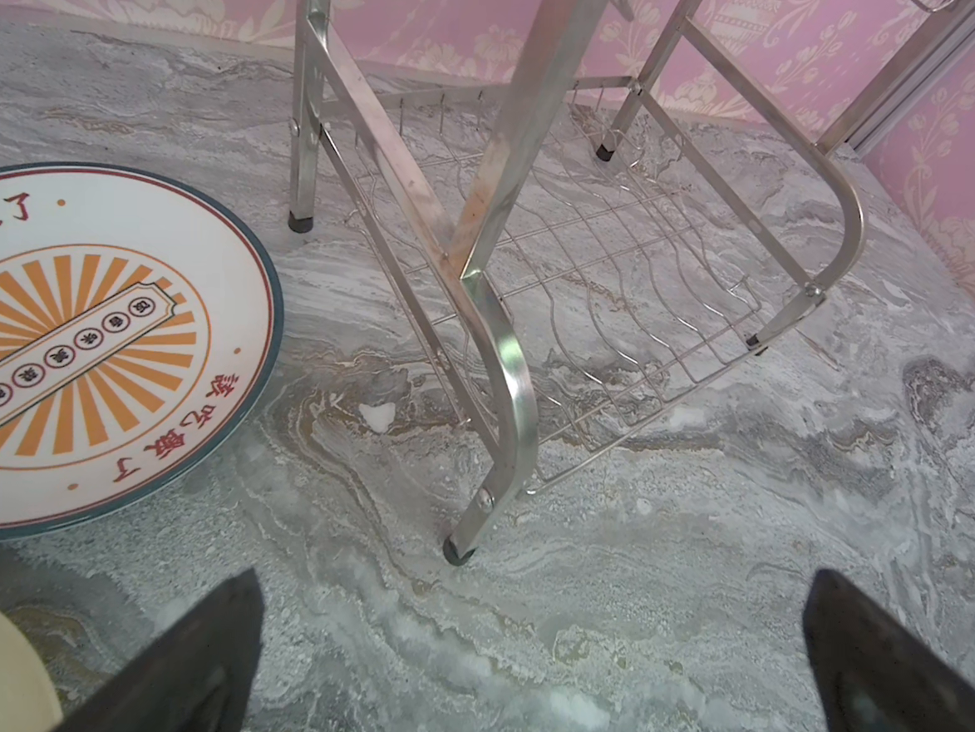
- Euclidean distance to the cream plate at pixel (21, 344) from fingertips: 32 cm
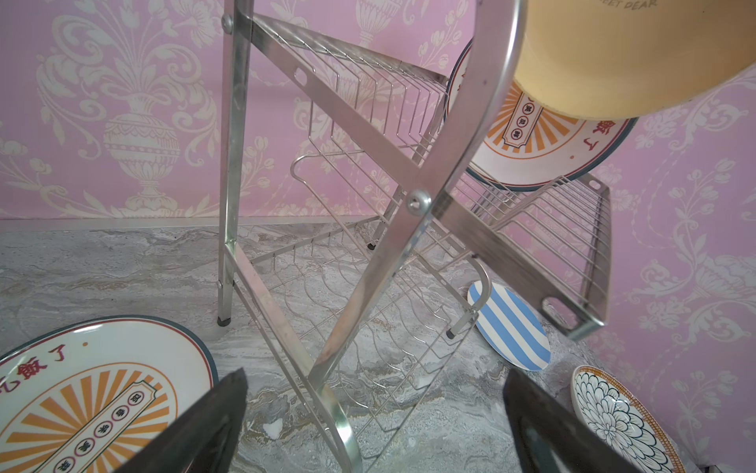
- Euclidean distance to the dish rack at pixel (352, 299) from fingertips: 5 cm
